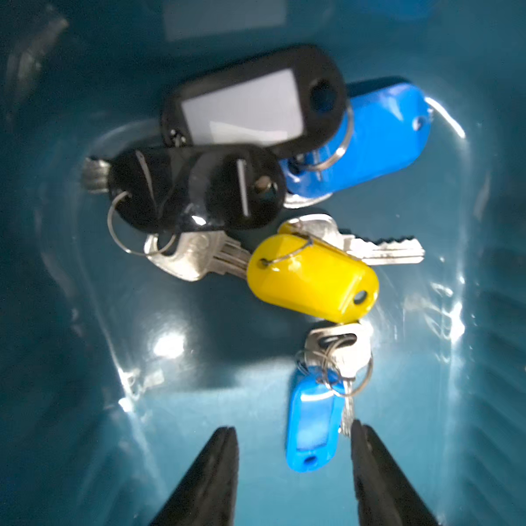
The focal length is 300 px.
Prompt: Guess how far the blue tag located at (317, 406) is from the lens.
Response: 115 millimetres

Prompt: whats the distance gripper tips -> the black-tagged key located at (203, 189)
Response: 77 millimetres

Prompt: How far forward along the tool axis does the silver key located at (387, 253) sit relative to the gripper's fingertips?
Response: 32 millimetres

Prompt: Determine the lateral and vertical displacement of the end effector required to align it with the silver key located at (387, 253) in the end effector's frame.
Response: Right: 31 millimetres, up: 48 millimetres

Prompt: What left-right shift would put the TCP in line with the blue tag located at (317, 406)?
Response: Right: 8 millimetres

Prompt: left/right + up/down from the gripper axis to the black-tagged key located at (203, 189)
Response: Left: 25 millimetres, up: 71 millimetres

